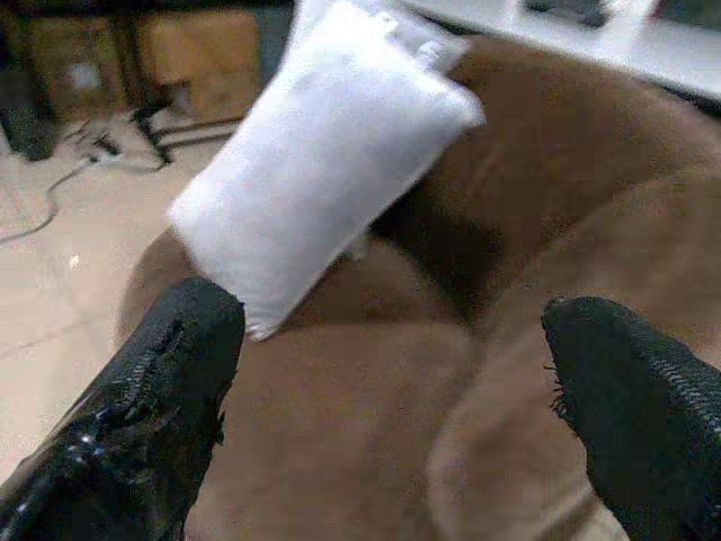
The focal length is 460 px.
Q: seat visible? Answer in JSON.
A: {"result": true}
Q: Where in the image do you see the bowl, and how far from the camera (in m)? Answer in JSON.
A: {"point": null, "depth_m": null}
